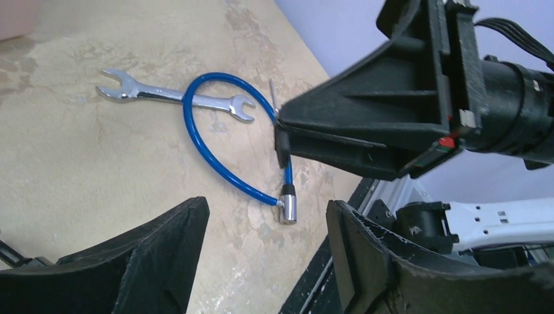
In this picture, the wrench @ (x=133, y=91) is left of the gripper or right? Left.
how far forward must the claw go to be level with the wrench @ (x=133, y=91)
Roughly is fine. Around 9 in.
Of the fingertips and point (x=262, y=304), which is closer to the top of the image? The fingertips.
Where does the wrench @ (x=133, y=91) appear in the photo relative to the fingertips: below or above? Above.
